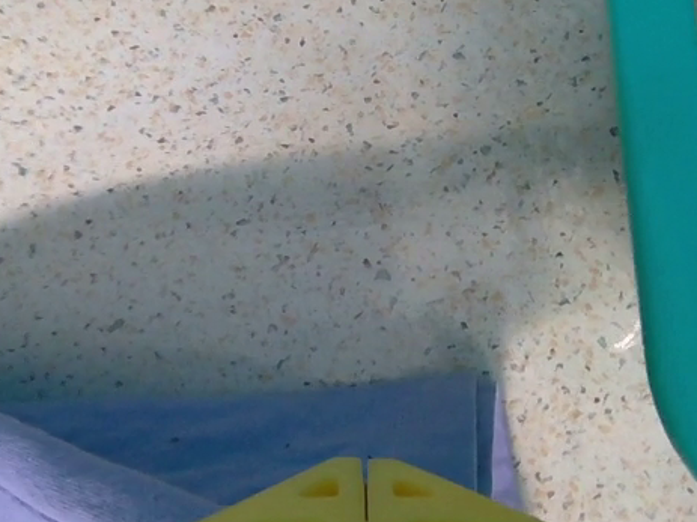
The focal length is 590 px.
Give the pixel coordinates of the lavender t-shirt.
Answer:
(328, 423)

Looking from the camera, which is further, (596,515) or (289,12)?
(289,12)

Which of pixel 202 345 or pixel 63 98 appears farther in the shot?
pixel 63 98

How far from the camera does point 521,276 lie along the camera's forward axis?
7.62 inches

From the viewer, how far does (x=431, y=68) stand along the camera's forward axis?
8.12 inches

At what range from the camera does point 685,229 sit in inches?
3.46

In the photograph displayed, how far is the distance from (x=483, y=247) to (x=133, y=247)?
128mm

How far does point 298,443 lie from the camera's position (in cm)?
20.1

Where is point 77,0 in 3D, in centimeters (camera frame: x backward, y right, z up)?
(-23.6, -10.8, 10.4)

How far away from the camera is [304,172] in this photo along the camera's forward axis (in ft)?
0.693

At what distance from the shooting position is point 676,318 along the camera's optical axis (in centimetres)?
8.7

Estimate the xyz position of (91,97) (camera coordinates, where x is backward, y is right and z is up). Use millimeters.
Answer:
(-231, -100, 64)

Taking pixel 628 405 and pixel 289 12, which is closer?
pixel 628 405

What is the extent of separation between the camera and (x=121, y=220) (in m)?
0.223

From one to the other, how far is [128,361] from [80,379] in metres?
0.021

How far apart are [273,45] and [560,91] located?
10.4cm

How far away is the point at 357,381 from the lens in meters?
0.201

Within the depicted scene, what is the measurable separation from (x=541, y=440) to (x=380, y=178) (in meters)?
0.102
